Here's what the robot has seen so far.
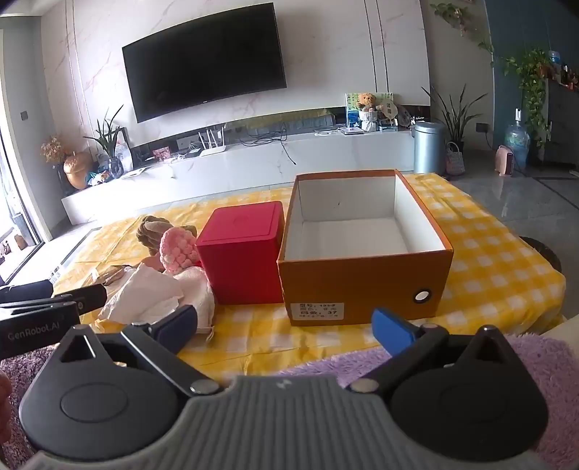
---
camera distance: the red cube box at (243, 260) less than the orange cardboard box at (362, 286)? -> no
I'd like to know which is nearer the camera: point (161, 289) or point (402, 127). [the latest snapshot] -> point (161, 289)
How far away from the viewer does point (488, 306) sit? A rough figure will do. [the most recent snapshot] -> about 1 foot
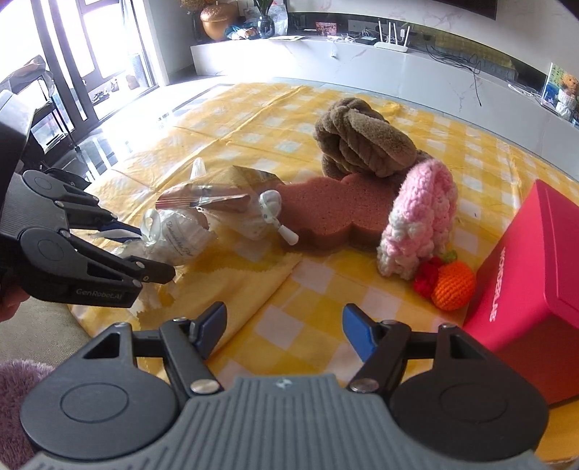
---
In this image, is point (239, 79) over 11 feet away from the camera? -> no
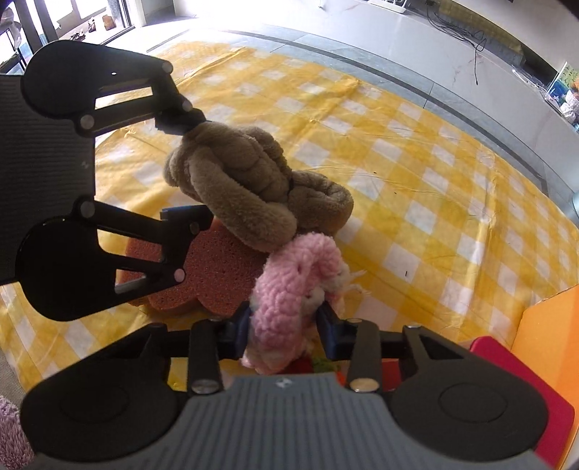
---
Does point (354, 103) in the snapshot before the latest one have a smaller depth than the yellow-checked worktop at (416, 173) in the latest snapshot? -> yes
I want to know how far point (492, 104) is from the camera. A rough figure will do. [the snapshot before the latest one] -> about 3 feet
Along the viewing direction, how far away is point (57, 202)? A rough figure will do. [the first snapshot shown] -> about 6 feet
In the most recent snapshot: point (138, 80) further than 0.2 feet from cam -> yes
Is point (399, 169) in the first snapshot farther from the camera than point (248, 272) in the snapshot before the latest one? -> yes
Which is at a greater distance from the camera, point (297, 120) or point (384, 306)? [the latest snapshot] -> point (297, 120)
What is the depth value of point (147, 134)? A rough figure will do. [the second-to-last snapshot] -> about 5 feet
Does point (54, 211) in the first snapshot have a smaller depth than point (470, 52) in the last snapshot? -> no
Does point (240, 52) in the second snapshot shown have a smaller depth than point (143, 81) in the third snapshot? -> no
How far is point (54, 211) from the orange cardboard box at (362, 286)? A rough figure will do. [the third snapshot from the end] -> about 9 feet
